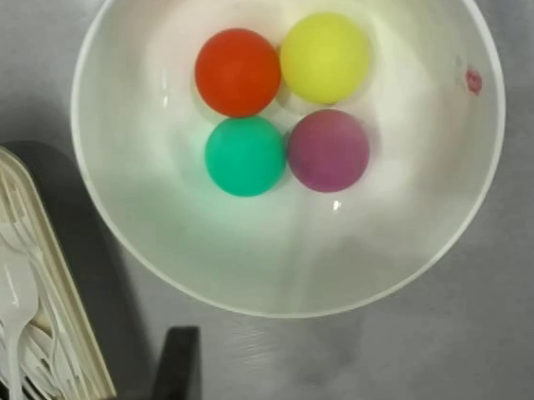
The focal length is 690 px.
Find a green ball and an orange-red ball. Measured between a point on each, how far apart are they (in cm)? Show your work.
Green ball: at (244, 147), depth ≈ 32.7 cm
Orange-red ball: at (236, 59), depth ≈ 30.9 cm
Difference in the image plane ≈ 3.6 cm
Depth difference = 32.7 - 30.9 = 1.8 cm
Straight-line distance = √(difference in the image plane² + depth difference²) = √(3.6² + 1.8²) = 4.0 cm
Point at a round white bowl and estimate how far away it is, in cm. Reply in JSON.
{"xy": [295, 252], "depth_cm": 35.6}
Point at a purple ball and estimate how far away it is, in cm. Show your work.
Pixel: (329, 139)
Edge pixels: (291, 169), (365, 133)
Apparent span = √((365 - 291)² + (169 - 133)²) = 82 px
Physical span ≈ 3.9 cm
Depth = focal length · physical span / apparent span = 690 · 3.9 / 82 = 32.8 cm
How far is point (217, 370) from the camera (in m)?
0.45
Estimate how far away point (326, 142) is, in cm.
32.3
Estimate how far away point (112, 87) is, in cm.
30.9
